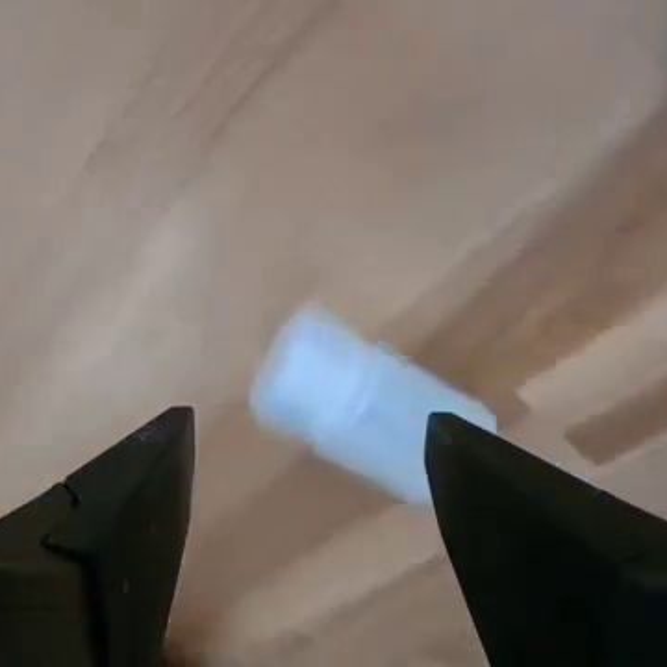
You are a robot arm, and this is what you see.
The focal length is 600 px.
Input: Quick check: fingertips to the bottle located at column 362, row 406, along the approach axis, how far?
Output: 71 millimeters from the fingertips.
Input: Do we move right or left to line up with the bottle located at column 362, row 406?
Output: Looks like right.
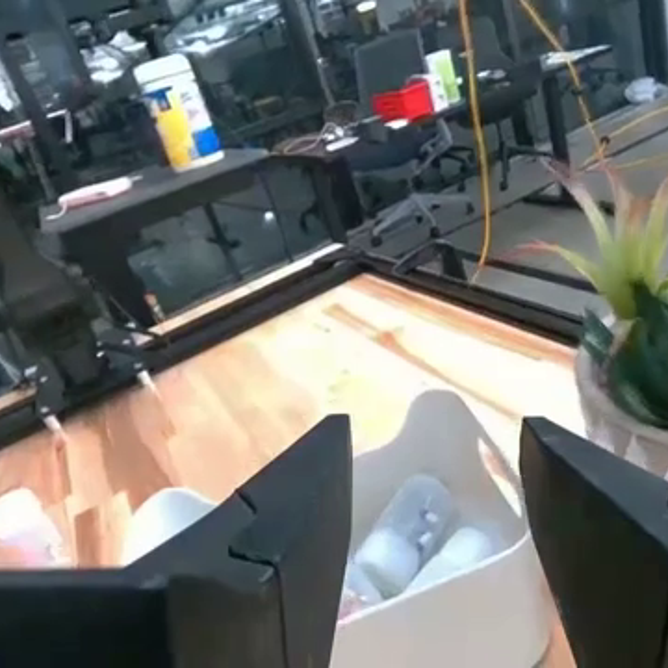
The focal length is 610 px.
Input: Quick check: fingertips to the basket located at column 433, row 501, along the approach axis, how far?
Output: 203 millimeters from the fingertips.
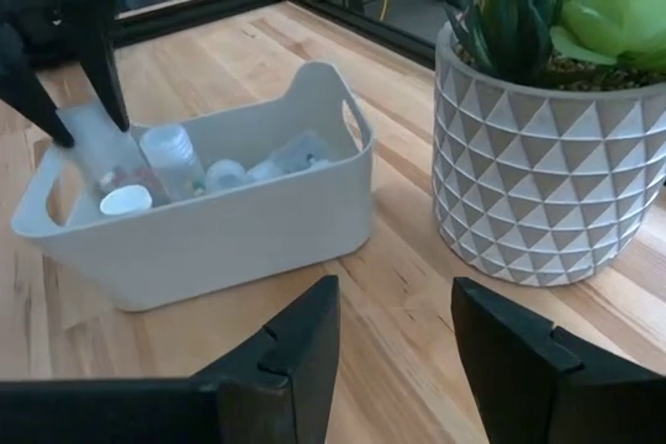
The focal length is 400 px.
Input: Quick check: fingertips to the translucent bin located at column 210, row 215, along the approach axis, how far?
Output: 98 millimeters from the fingertips.
